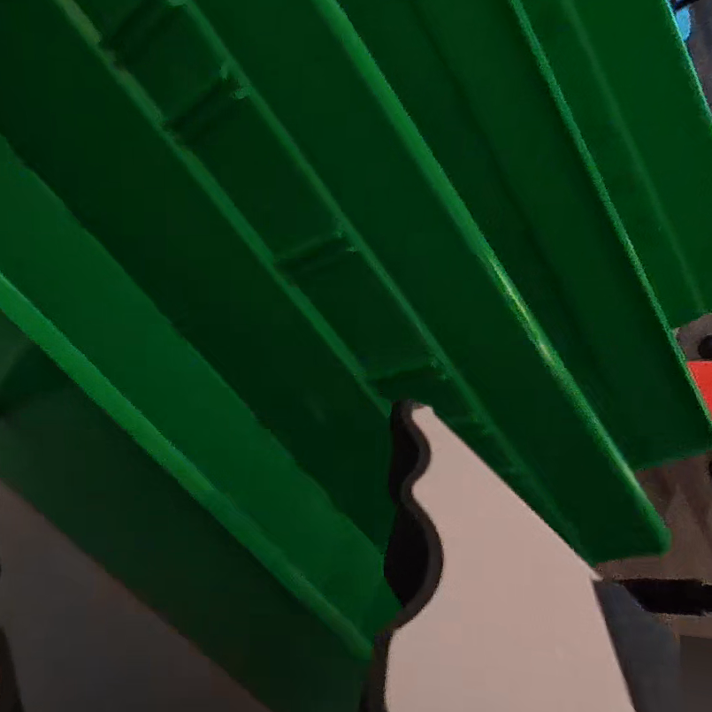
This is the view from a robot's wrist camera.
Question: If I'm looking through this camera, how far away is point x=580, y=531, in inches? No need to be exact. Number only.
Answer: 9

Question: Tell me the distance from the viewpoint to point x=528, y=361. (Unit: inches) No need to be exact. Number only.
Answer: 8

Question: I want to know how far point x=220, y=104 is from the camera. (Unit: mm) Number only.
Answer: 174

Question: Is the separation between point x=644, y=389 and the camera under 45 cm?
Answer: yes

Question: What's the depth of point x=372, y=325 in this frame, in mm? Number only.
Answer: 203

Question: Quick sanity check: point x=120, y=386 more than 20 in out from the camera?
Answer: no

